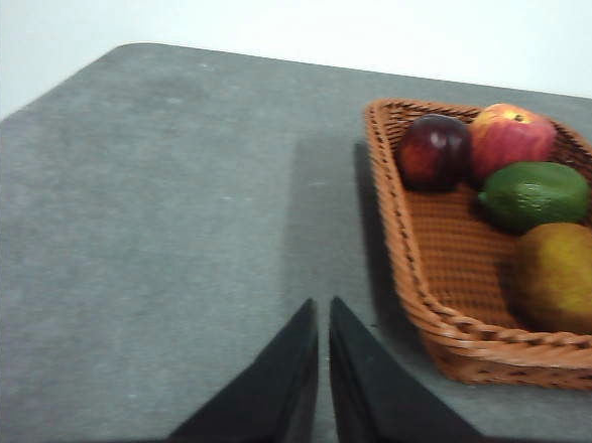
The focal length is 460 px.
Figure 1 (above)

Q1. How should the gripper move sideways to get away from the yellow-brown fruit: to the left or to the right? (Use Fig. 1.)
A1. left

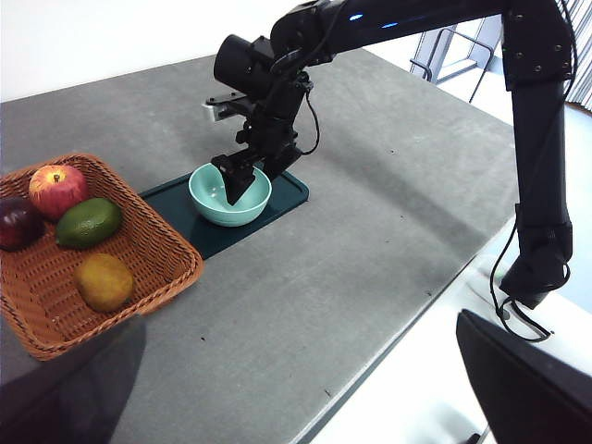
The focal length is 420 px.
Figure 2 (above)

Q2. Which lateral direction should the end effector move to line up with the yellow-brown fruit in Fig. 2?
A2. left

